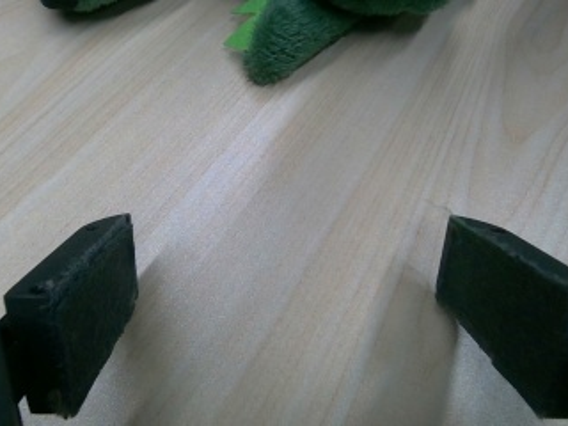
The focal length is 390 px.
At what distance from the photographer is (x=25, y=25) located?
146 millimetres

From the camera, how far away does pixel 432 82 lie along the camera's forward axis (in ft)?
0.475

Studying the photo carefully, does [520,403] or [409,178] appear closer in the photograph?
[520,403]

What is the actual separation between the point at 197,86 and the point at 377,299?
94 mm

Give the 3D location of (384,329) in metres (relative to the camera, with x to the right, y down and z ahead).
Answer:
(0.026, 0.030, 0.102)

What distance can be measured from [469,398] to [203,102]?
117mm

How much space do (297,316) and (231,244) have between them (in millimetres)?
27

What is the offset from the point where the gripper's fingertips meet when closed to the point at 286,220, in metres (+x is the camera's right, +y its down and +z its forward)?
(0.000, -0.005, 0.000)

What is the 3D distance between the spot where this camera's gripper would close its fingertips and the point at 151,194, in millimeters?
43

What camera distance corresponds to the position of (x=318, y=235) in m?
0.113

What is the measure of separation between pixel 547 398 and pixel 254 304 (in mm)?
62

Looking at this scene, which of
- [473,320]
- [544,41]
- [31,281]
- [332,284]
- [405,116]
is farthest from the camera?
[544,41]

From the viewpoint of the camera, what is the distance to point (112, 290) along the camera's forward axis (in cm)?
7.4

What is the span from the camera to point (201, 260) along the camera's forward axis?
0.349 feet

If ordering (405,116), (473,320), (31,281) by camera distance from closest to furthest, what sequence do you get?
(31,281), (473,320), (405,116)

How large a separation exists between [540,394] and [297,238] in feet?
0.209

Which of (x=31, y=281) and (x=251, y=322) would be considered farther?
(x=251, y=322)

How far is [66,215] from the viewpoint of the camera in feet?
0.359

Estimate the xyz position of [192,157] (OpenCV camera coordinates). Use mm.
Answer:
(-30, -18, 122)

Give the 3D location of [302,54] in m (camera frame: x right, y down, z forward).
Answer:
(0.006, -0.057, 0.138)

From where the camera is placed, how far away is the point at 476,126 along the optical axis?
5.36 inches

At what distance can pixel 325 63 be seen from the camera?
146 millimetres

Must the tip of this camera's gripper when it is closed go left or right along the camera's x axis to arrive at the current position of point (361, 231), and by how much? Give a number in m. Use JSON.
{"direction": "right", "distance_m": 0.022}

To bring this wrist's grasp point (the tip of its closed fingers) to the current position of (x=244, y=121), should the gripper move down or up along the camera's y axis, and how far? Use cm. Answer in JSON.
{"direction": "up", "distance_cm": 3.9}

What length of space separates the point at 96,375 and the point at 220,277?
0.043 m

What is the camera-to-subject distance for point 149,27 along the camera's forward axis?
150mm
